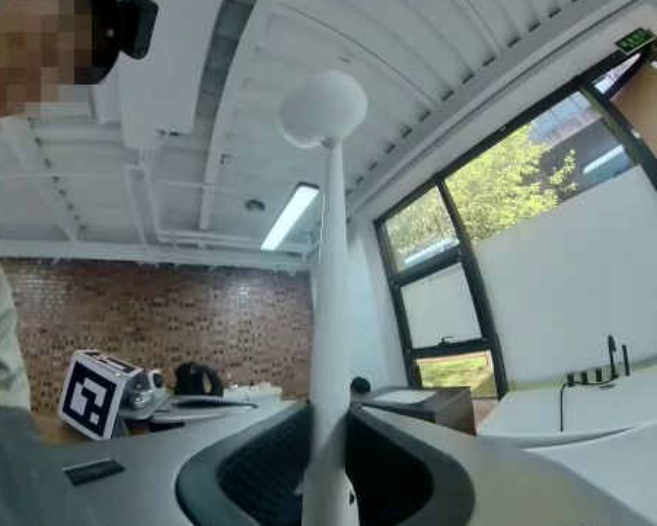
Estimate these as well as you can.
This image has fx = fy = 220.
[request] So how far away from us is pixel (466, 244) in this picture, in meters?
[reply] Maybe 2.122 m.
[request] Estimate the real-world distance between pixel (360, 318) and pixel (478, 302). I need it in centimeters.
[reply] Estimated: 148.0 cm.
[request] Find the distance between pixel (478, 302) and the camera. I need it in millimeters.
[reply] Its depth is about 1948 mm.
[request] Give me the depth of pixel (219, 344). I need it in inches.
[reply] Close to 117.4 in.
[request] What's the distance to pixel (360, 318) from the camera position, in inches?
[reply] Roughly 113.9 in.
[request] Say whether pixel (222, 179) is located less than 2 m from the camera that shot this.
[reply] no
